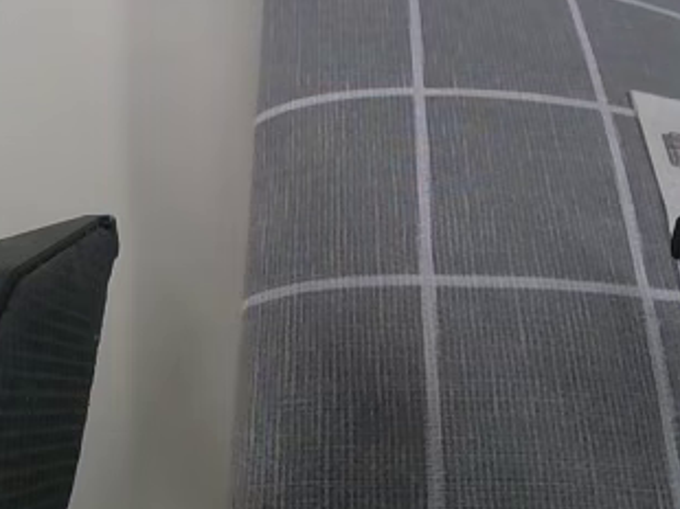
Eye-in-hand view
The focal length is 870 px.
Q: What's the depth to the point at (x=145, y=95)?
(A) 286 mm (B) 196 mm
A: B
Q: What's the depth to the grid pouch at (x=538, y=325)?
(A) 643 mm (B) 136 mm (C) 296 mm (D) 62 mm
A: B
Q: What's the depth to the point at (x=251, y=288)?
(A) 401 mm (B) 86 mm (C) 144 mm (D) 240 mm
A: C
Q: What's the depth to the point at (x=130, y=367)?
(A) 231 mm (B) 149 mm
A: B
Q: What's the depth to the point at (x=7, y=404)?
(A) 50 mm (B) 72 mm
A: B
